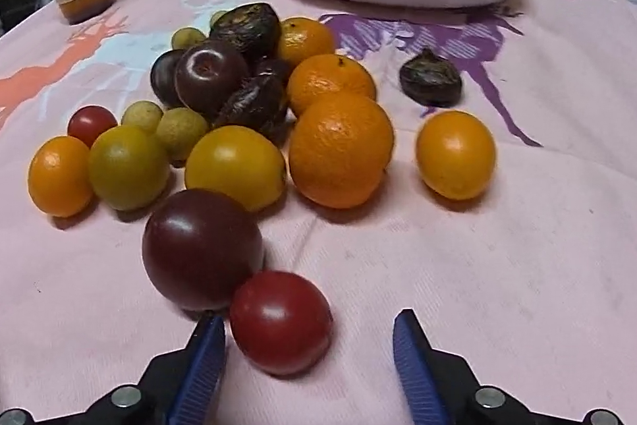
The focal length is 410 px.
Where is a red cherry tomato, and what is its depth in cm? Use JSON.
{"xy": [280, 316], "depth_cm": 11.1}
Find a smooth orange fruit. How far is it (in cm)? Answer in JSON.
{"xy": [456, 150], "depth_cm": 14.7}
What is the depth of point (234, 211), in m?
0.13
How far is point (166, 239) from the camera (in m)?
0.12
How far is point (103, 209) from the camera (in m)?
0.18
